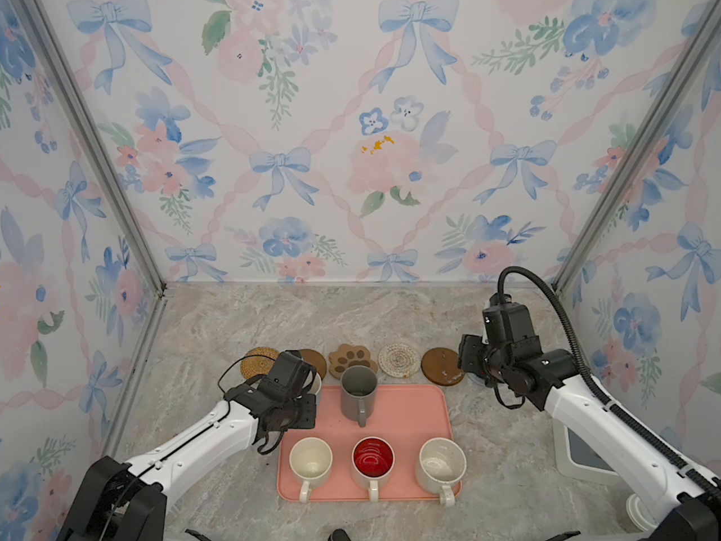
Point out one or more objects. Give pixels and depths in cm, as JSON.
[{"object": "cork paw print coaster", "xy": [341, 359], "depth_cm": 106.3}, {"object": "scratched round wooden coaster", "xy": [441, 365], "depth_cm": 105.0}, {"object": "red interior mug", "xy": [374, 457], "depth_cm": 88.3}, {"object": "pink plastic tray", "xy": [406, 417], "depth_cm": 95.9}, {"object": "grey mug", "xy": [359, 383], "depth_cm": 90.9}, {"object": "white grey tissue box", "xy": [571, 451], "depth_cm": 85.2}]
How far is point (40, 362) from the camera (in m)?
0.76
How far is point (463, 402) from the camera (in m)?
1.00
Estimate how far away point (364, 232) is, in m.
1.13
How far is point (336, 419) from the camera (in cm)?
95.9
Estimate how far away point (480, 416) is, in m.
0.97
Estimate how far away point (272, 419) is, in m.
0.62
